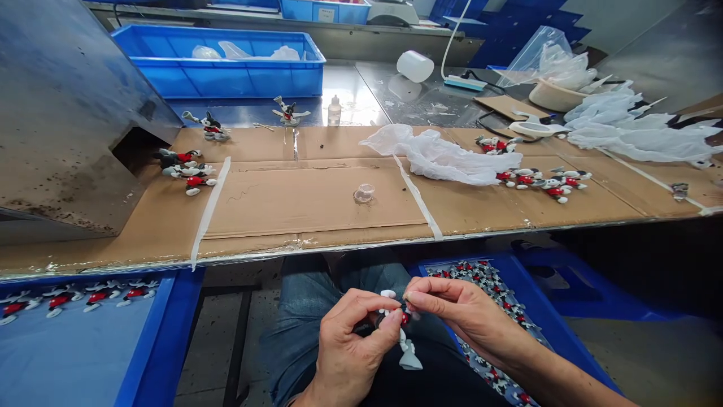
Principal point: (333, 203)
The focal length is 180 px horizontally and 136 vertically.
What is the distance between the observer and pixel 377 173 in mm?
379

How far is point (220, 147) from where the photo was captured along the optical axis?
1.329ft

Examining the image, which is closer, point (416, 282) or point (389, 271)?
point (416, 282)

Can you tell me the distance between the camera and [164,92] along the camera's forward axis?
0.490 meters

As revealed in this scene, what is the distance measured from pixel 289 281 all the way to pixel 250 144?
454 mm

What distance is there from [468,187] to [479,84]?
2.499ft

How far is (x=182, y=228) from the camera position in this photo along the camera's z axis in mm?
282

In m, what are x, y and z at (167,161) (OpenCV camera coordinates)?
(-0.326, -0.109, 0.346)

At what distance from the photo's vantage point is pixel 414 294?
0.610 ft

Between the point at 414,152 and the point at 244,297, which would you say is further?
the point at 244,297

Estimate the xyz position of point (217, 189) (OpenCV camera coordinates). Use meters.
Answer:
(-0.218, -0.034, 0.329)

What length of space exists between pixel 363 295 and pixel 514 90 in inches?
50.48

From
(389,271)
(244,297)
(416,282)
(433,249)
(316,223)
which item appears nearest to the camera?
(416,282)

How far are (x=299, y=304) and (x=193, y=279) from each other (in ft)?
0.817

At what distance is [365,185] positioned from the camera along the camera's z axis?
1.007 feet

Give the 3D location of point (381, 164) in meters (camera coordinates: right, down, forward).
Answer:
(0.106, -0.117, 0.398)

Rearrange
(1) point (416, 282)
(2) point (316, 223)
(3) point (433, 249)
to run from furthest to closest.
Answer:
(3) point (433, 249) > (2) point (316, 223) > (1) point (416, 282)

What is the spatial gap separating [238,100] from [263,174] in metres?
0.428

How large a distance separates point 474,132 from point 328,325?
0.714 m

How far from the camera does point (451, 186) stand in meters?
0.376

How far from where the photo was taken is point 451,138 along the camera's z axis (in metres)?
0.495

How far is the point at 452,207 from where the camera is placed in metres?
0.342

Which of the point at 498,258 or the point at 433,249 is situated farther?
the point at 433,249
